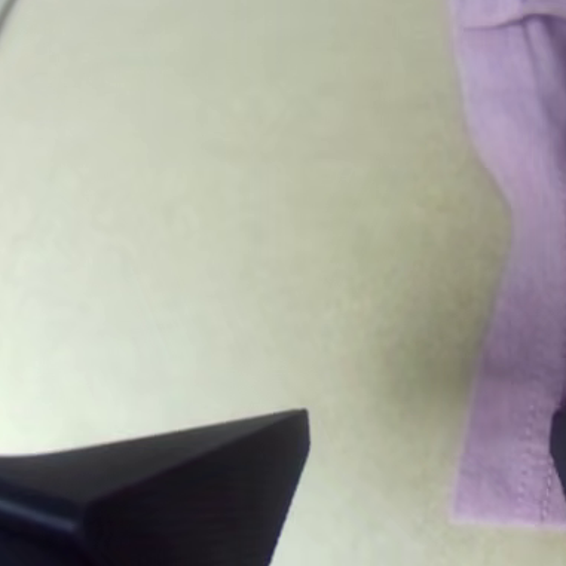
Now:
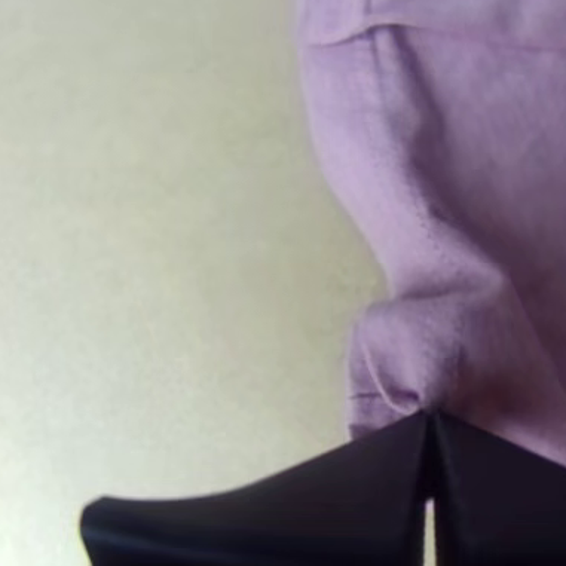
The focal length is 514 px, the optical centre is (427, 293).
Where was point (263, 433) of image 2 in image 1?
[405, 392]
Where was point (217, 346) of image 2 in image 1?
[365, 305]
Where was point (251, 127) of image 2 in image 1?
[407, 98]
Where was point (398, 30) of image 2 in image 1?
[549, 21]
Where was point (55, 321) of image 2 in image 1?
[187, 269]
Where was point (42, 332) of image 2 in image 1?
[171, 278]
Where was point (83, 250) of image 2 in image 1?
[225, 201]
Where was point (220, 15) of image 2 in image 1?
out of view
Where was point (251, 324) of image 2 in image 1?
[402, 286]
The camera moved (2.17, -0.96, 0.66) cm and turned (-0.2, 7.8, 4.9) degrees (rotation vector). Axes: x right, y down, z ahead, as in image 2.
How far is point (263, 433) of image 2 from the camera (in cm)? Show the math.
Match in image 1: (405, 392)
Lens distortion: too large to triangulate
Depth by eye ≈ 12.9 cm
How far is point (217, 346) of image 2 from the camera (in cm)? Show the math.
Match in image 1: (365, 305)
Lens distortion: too large to triangulate
Depth by eye ≈ 13.3 cm
